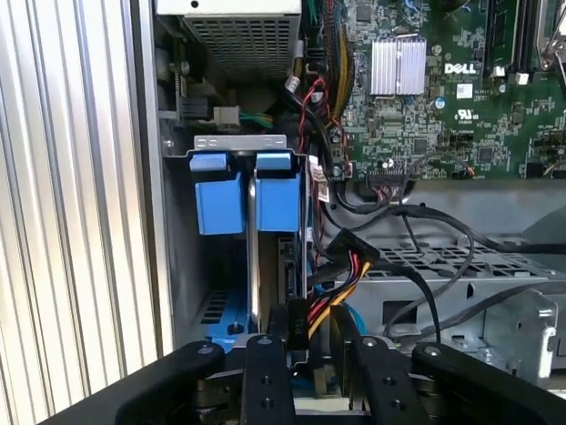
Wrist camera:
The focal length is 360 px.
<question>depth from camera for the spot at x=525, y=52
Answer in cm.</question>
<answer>Looks like 29.4 cm.</answer>
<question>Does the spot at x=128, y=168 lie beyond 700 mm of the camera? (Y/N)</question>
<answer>N</answer>
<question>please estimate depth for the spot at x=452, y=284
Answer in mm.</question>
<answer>Roughly 246 mm.</answer>
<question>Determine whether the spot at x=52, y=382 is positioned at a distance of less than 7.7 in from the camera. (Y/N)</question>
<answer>N</answer>
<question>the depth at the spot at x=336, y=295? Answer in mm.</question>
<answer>I'd estimate 173 mm.</answer>
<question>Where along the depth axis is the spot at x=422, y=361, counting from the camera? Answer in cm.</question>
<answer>That's 9.8 cm.</answer>
